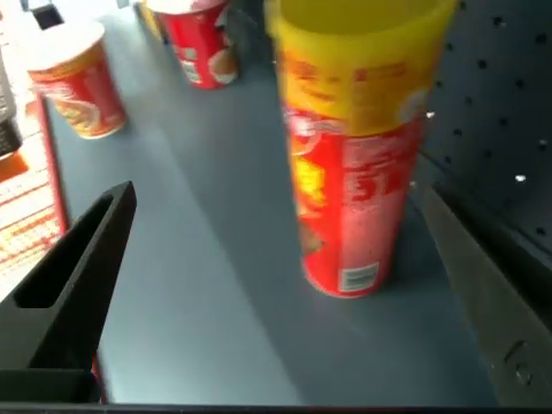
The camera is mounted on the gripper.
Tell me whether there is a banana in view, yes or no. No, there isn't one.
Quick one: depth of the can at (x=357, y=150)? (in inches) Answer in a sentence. I'd estimate 6.9 inches.
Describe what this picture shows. A tall red and yellow container stands on a dark grey shelf between two black gripper fingers, with smaller red containers behind it and a dark perforated panel on the right.
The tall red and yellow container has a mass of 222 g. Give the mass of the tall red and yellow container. 222 g
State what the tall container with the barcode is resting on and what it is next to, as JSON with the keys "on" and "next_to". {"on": "dark grey shelf surface", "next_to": "dark panel with small holes"}
